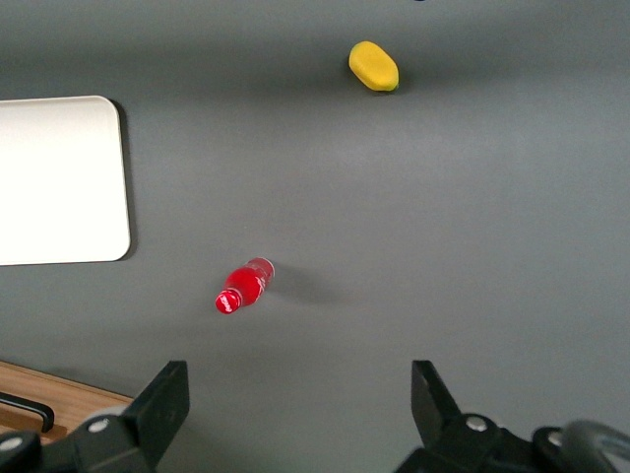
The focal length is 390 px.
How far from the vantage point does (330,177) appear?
0.605 metres

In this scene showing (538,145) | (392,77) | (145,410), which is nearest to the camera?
(145,410)

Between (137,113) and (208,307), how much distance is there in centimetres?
32.6

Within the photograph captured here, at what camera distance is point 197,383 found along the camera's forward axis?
0.684m

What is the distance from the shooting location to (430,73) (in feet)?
1.895

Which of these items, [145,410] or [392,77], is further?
[392,77]

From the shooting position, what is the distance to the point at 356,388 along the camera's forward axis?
64.4 centimetres

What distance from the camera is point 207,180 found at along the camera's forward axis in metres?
0.615

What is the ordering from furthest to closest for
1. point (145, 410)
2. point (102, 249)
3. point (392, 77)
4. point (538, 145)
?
point (102, 249), point (538, 145), point (392, 77), point (145, 410)

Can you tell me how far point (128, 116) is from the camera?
613 millimetres

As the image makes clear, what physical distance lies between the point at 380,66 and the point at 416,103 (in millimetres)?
83

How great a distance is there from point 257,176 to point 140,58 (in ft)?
0.830

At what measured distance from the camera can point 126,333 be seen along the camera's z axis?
654mm

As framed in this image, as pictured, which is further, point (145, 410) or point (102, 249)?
point (102, 249)

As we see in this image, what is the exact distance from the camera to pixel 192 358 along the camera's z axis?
0.670 meters

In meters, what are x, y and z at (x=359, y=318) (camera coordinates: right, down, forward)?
(0.062, 0.137, 0.627)

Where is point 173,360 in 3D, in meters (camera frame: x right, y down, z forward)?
(-0.259, 0.223, 0.690)

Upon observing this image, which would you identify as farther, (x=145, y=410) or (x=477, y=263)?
(x=477, y=263)

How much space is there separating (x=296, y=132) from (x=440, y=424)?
1.767ft

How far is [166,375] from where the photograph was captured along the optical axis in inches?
5.05

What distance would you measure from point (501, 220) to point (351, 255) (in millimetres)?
233

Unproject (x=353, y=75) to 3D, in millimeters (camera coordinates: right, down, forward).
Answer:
(49, -236, 584)

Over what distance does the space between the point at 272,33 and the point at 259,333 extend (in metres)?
0.466
